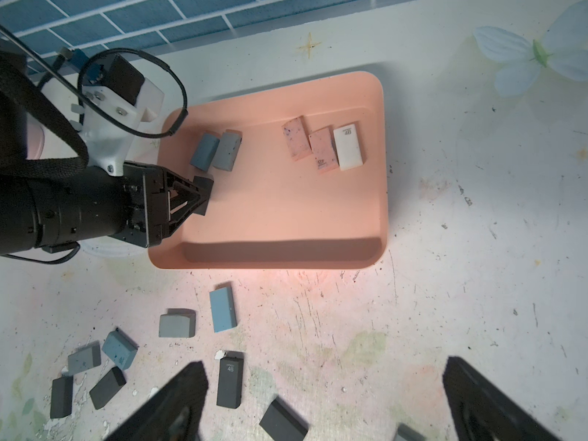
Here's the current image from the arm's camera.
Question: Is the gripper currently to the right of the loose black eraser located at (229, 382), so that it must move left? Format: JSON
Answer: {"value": true}

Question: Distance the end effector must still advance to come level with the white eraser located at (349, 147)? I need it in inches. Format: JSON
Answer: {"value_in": 8.9}

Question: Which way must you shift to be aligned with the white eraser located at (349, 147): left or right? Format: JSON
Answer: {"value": "right"}

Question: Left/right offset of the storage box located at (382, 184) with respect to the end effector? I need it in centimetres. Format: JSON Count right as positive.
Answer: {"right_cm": 6.6}

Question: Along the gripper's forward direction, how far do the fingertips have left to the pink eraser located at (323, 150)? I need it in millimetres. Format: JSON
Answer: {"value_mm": 234}

